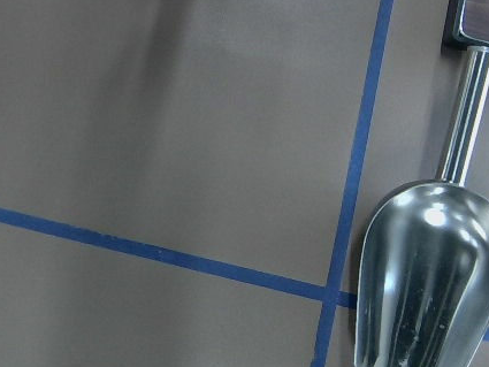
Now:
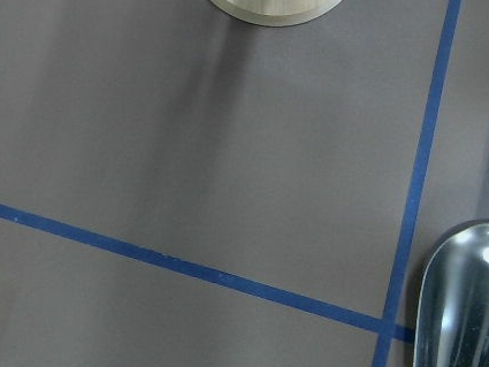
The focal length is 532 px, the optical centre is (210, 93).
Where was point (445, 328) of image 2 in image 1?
[388, 292]
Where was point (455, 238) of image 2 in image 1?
[395, 201]
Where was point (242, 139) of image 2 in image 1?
[180, 111]
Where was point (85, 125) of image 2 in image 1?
[14, 103]
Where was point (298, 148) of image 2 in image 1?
[238, 118]
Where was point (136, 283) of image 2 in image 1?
[73, 264]
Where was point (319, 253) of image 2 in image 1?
[262, 224]
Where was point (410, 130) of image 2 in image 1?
[351, 94]
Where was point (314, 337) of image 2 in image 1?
[259, 309]
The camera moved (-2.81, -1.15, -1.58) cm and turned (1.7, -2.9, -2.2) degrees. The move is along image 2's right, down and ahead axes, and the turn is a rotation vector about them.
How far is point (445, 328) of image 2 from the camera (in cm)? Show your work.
Same point in image 1: (388, 292)
Lens distortion: small
With the camera's turn undone = (388, 292) rotated by (-1.7, 2.9, 2.2) degrees = (412, 322)
Parallax in x = 412 − 445 = -33 px
Pixels from centre = 412 − 210 = 202 px
Depth = (focal length × move right − pixels from centre × move ahead) ÷ parallax = (532 × (-2.81) − 202 × (-1.58)) ÷ (-33) = (-1494.92 − (-319.16)) ÷ (-33) = -1175.76 ÷ (-33) = 35.6 cm
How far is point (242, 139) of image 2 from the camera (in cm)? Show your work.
Same point in image 1: (180, 111)
Lens distortion: small
With the camera's turn undone = (180, 111) rotated by (-1.7, 2.9, 2.2) degrees = (206, 126)
Parallax in x = 206 − 242 = -36 px
Pixels from centre = 206 − 210 = -4 px
Depth = (focal length × move right − pixels from centre × move ahead) ÷ parallax = (532 × (-2.81) − (-4) × (-1.58)) ÷ (-36) = (-1494.92 − 6.32) ÷ (-36) = -1501.24 ÷ (-36) = 41.7 cm
